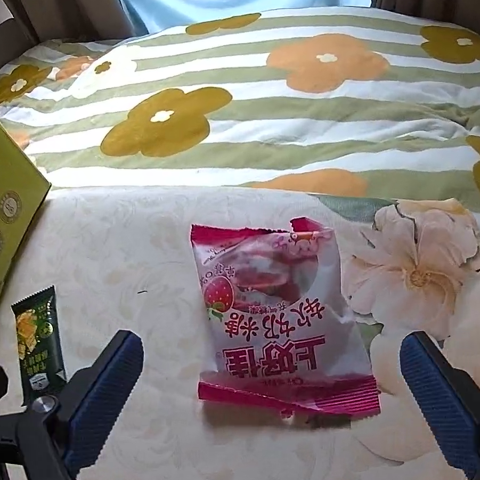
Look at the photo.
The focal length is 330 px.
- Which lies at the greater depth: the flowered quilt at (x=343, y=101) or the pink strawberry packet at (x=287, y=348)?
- The flowered quilt.
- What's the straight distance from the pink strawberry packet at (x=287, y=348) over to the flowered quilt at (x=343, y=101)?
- 0.569 m.
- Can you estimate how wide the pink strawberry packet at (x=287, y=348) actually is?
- 0.082 m.
